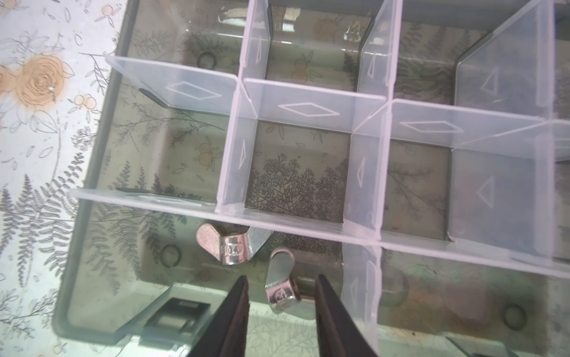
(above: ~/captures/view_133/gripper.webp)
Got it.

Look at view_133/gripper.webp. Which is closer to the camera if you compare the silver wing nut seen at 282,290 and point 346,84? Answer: the silver wing nut seen at 282,290
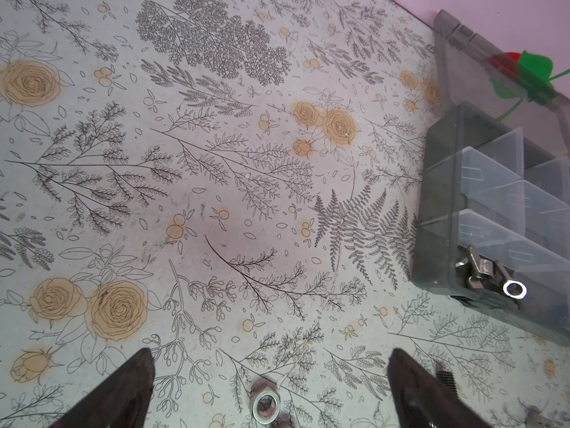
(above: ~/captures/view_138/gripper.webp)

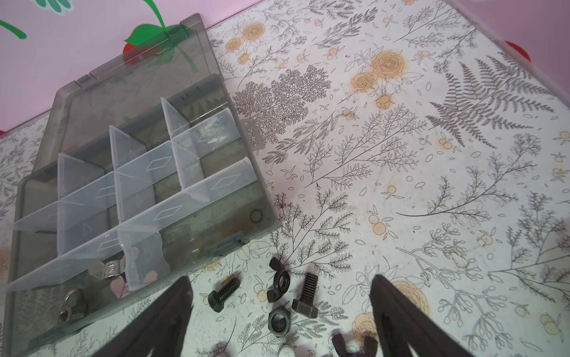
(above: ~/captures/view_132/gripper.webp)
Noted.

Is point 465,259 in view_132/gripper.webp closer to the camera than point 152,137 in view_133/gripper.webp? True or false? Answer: false
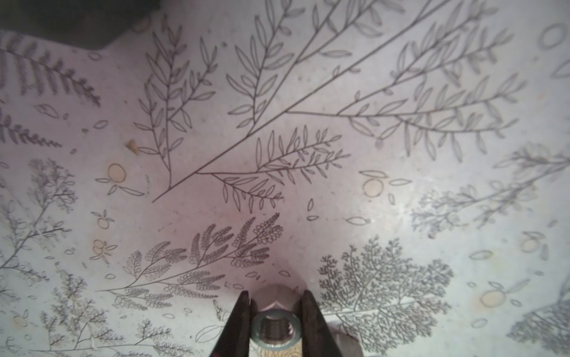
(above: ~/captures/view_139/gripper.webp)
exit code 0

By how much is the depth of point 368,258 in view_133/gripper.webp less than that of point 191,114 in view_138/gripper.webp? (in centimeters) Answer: 13.3 centimeters
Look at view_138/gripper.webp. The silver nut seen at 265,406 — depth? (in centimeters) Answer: 18.3 centimeters
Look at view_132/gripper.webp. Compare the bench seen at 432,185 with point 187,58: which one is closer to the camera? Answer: the bench seen at 432,185
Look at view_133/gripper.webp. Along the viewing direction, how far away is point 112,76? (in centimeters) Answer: 11.0 centimeters
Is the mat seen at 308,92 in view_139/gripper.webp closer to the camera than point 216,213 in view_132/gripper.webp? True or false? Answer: true
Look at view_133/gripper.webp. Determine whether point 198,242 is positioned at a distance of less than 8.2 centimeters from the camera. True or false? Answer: false
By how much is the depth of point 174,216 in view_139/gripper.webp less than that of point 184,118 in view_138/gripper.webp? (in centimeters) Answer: 13.0 centimeters
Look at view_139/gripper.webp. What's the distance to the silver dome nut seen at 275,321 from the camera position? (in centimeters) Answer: 8.7 centimeters
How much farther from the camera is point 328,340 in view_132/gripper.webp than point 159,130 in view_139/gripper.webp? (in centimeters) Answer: 10.9 centimeters
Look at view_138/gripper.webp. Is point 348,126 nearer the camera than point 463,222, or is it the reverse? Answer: point 463,222
